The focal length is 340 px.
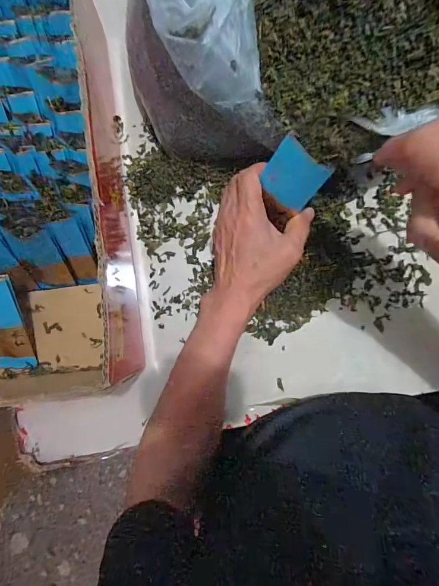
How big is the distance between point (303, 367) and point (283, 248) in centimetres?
15.3

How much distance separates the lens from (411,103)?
13.57 inches

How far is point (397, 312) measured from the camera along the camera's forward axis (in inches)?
16.52

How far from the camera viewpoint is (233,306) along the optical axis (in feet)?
1.141

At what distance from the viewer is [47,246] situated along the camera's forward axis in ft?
1.070

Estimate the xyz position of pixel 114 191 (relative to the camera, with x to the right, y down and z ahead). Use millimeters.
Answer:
(-137, -132, 428)

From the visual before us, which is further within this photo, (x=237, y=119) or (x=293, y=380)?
(x=293, y=380)

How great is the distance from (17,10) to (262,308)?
413mm

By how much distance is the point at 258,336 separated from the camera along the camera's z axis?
16.37 inches

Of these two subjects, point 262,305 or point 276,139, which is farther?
point 262,305

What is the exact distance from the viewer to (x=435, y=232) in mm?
230

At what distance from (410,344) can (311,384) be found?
0.115 metres

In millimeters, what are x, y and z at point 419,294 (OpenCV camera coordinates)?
(223, 1, 424)

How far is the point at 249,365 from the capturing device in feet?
1.354

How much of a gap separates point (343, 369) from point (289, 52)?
12.91 inches

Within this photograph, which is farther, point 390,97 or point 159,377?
point 159,377

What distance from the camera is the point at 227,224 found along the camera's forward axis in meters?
0.355

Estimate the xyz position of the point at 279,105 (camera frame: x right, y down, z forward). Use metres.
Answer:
(0.053, -0.171, 0.321)

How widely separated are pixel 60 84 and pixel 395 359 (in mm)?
463

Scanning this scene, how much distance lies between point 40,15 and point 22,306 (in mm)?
308

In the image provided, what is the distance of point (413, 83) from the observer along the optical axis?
13.57 inches
